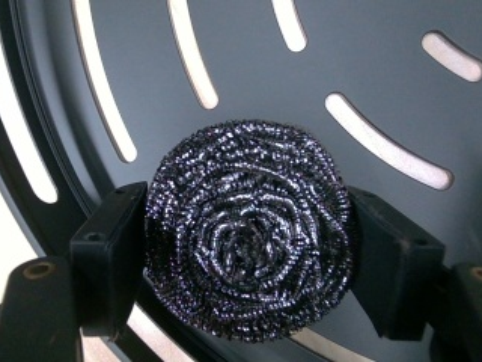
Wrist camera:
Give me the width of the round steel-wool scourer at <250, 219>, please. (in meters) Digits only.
0.045

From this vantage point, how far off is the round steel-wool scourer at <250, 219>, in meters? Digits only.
0.063

